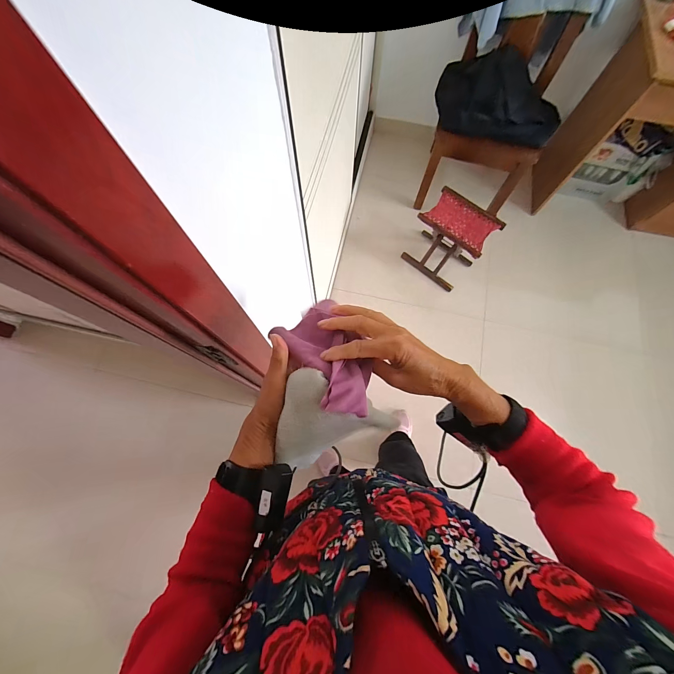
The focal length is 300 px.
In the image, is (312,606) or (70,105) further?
(312,606)

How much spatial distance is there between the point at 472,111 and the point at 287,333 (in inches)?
57.08

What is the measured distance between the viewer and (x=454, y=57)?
1.359m

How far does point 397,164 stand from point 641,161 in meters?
1.203

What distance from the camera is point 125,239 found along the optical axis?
0.208m

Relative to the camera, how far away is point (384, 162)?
1.863 m

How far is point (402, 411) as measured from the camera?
129.9 centimetres

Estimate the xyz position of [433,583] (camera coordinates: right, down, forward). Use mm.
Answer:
(62, 158, 190)

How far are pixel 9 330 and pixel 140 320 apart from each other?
174.7 cm

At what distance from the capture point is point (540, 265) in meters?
1.774

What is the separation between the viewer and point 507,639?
161 millimetres

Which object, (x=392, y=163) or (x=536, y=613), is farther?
(x=392, y=163)

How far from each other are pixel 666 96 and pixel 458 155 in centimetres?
75.9

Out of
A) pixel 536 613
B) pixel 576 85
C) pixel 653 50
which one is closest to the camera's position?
pixel 536 613

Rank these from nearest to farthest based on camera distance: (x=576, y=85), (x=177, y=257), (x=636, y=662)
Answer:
(x=636, y=662) < (x=177, y=257) < (x=576, y=85)

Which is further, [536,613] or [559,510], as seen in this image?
[559,510]

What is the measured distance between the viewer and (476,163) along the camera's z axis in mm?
1372

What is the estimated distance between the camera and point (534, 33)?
1197mm

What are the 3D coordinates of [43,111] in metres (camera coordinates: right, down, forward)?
(-0.144, -0.111, 0.146)

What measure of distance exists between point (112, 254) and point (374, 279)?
154.8cm

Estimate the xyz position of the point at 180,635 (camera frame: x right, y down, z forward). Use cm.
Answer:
(-12.6, 24.0, 23.9)

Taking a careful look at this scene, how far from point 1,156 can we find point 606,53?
7.242 ft

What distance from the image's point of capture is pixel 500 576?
0.667 feet
